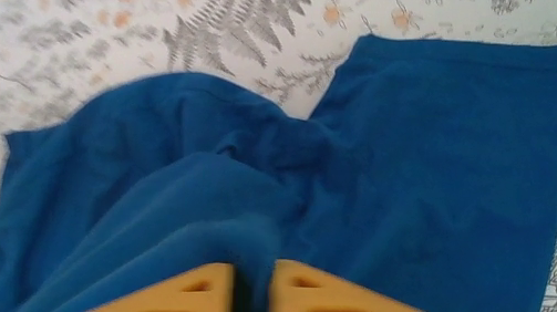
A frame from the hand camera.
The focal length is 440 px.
Query: how much distance between gripper fingers and the t-shirt at pixel (424, 160)
(in centimetres) Digits only.
Result: 23.9
